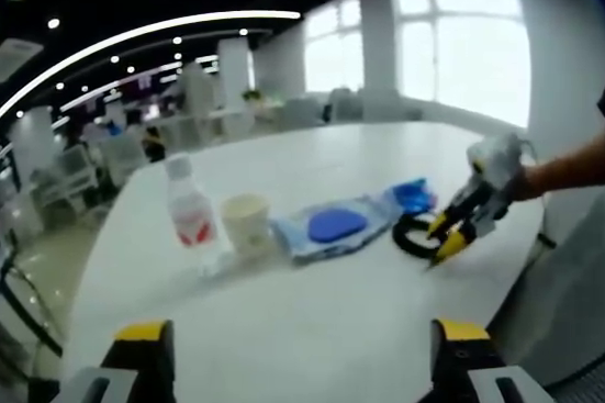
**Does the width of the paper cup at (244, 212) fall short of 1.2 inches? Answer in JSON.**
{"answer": false}

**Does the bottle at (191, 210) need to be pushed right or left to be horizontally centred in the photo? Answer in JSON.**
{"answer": "right"}

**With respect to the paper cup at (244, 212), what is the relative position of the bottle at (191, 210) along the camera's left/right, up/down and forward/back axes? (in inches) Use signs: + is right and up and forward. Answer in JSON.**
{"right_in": -2.3, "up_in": 0.0, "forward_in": -1.7}

